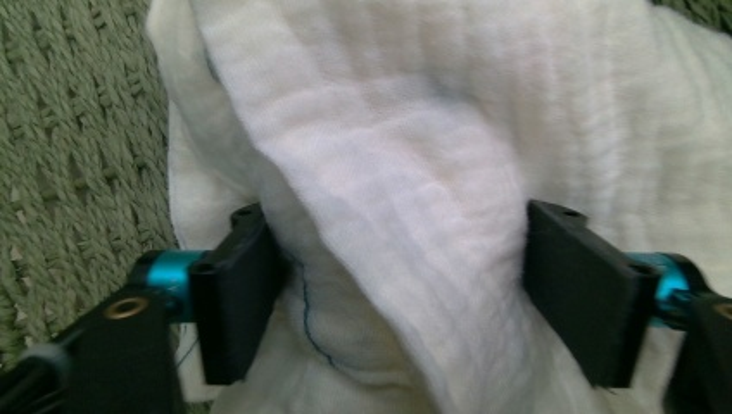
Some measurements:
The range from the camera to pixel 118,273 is 12 centimeters.
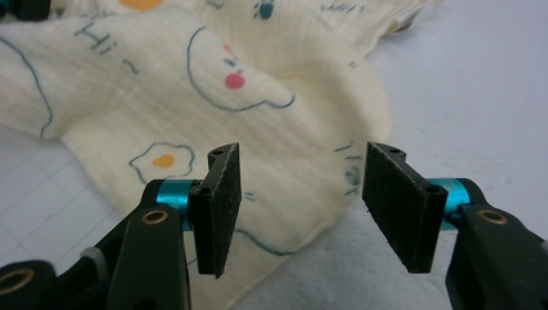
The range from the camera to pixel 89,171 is 13 centimeters.
